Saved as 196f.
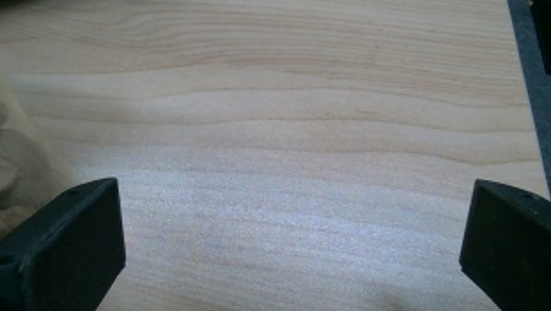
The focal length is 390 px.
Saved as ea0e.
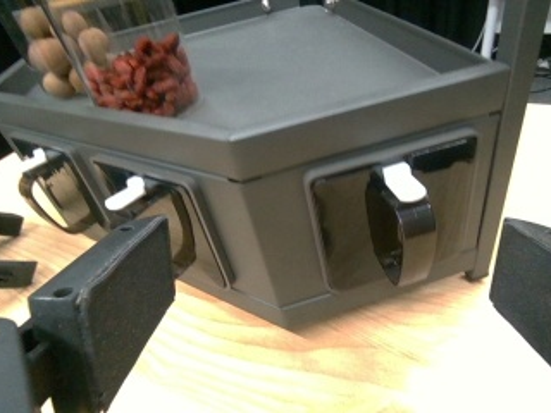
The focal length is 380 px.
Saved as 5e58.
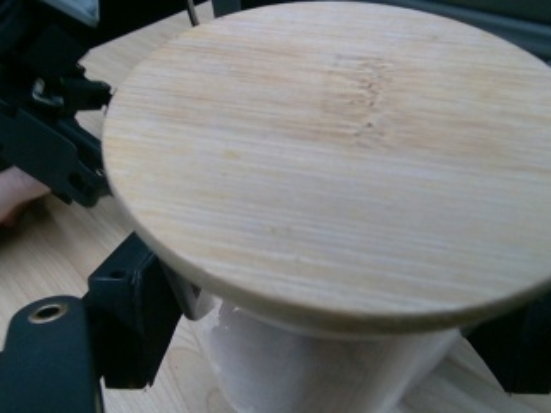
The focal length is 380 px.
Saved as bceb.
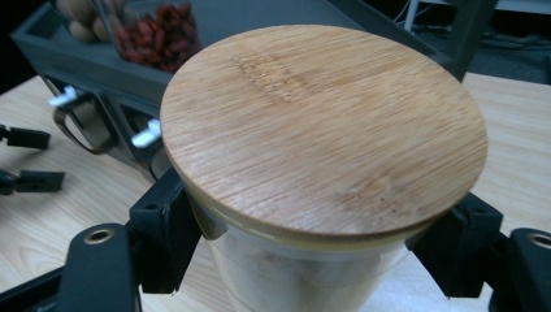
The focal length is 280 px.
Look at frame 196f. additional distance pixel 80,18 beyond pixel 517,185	4.3 centimeters
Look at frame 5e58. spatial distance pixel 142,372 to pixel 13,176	17.6 centimeters
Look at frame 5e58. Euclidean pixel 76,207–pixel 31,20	12.3 centimeters
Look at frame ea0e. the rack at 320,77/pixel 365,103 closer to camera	pixel 365,103
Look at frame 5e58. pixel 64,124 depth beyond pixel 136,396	3.2 centimeters
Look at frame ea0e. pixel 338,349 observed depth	23.2 centimeters
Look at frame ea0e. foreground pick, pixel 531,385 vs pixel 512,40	pixel 512,40
